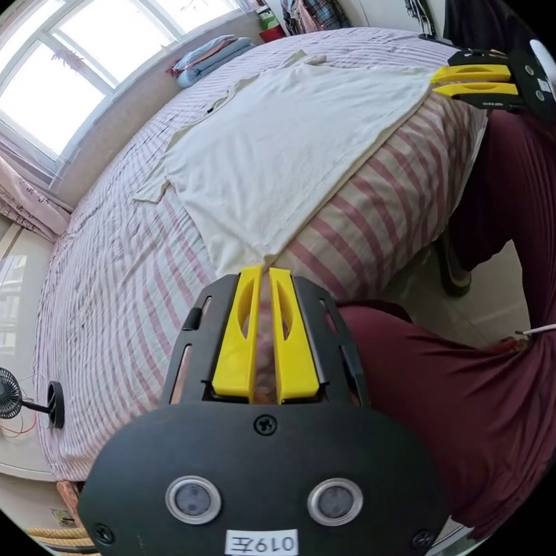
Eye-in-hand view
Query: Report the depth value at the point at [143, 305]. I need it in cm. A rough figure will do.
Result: 27 cm
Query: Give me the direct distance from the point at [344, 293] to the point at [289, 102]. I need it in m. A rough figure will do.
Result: 0.37 m
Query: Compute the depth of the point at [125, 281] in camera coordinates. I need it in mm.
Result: 338 mm
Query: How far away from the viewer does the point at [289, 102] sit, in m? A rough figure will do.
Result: 0.31 m
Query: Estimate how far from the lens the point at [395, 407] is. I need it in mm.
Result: 115 mm
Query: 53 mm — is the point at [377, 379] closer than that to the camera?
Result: no
